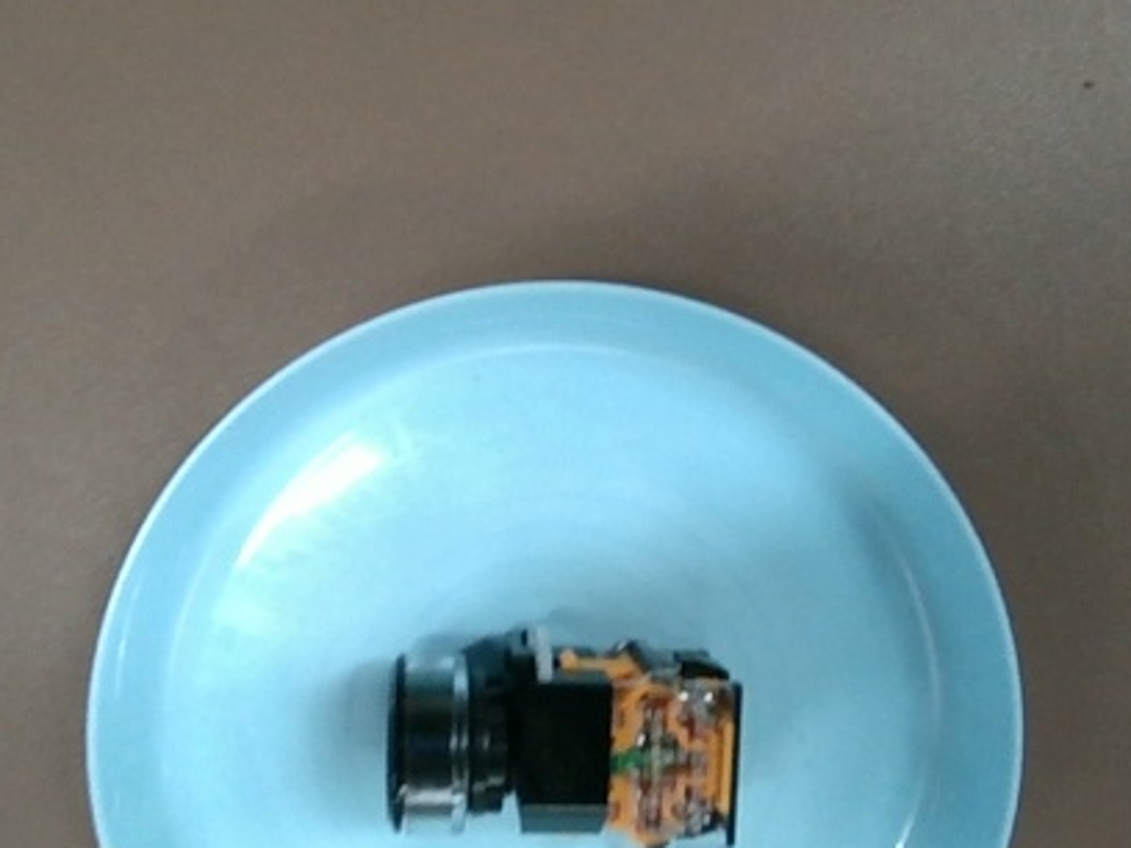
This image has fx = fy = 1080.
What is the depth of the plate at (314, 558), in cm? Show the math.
Physical span ≈ 18.4 cm
Edge pixels: (87, 724), (1021, 724)
Span in pixels = 1021 - 87 = 934 px
Distance from the camera = focal length * physical span / span in pixels = 1080 * 18.4 / 934 = 21.3 cm
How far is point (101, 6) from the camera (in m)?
0.215
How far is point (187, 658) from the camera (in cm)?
21.8
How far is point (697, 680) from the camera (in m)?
0.203
